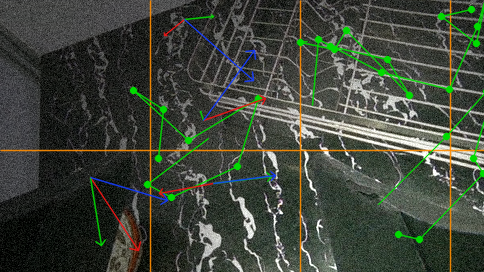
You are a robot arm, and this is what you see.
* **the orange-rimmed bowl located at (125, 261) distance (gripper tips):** 0.264 m.
